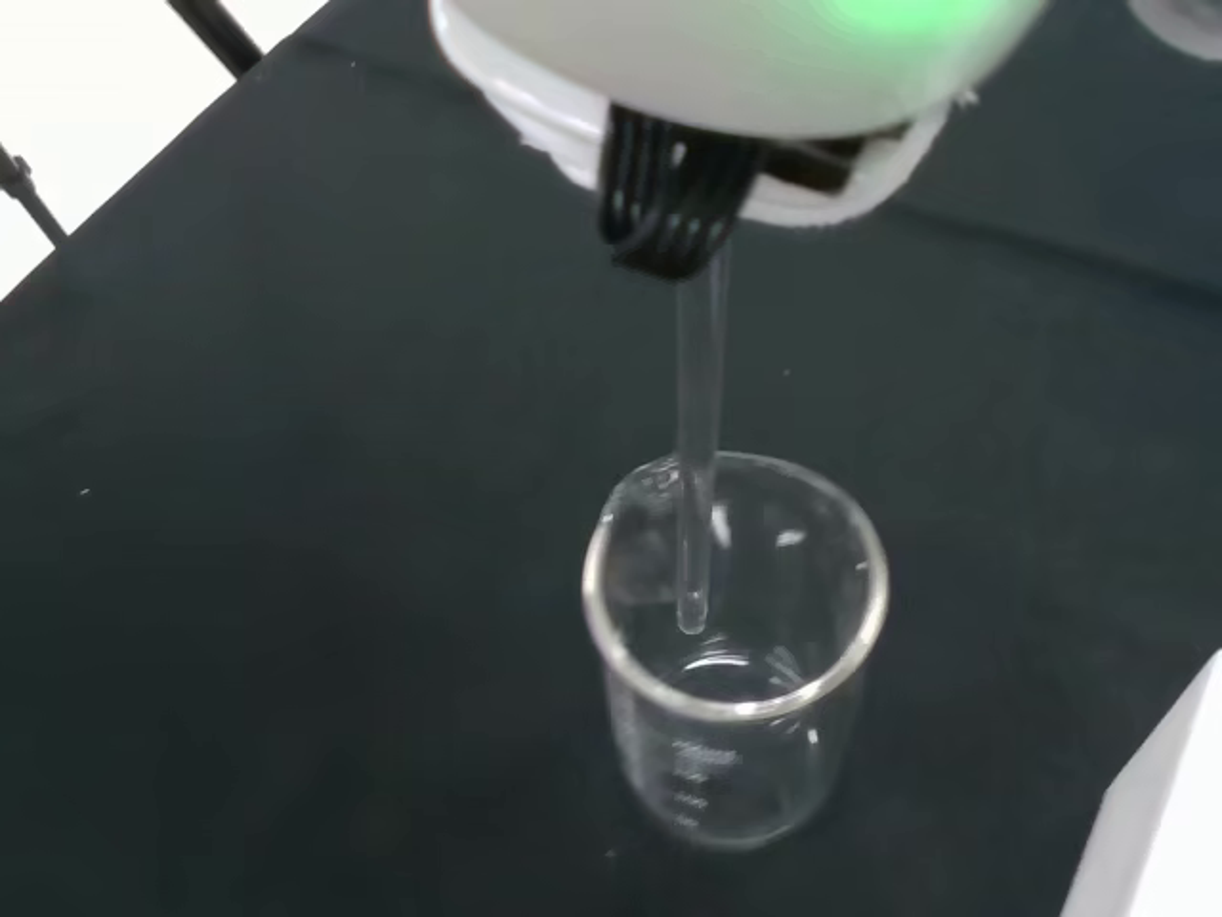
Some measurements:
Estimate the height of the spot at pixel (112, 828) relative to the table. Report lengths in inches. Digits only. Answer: 0.0
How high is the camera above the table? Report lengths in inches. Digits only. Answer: 12.8
